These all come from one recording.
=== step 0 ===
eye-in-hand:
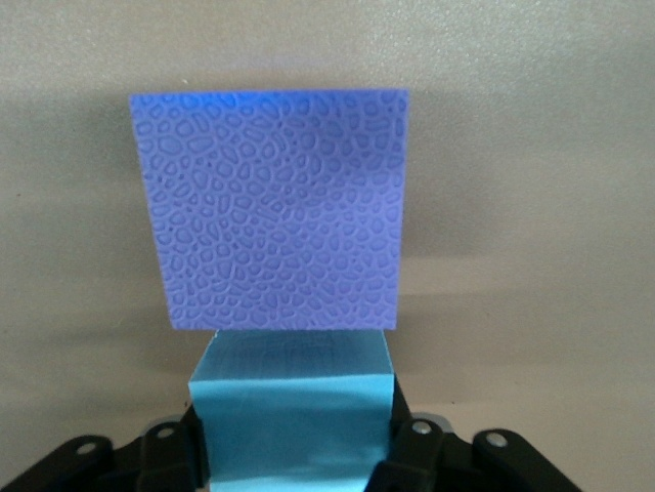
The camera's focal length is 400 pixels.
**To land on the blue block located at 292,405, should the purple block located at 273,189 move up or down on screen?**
down

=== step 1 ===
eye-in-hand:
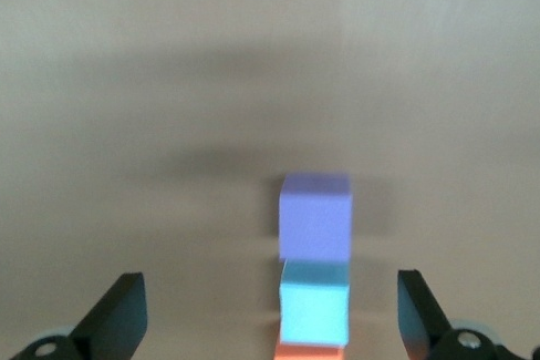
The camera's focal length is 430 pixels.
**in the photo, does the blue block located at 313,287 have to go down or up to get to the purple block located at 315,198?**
up

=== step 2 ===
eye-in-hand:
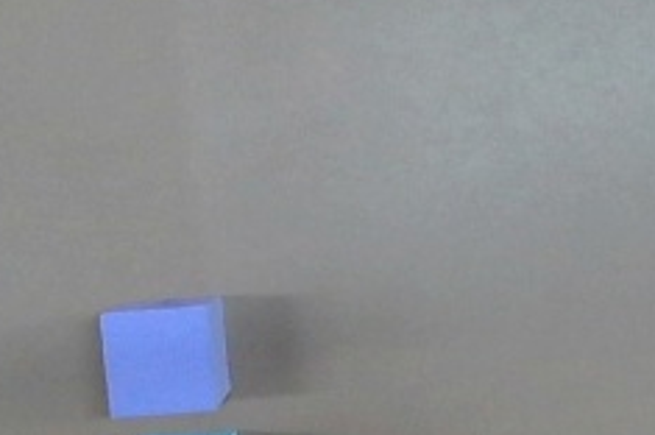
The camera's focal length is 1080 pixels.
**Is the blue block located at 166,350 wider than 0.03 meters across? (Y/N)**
Y

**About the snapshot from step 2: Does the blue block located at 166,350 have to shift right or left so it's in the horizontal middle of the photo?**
right

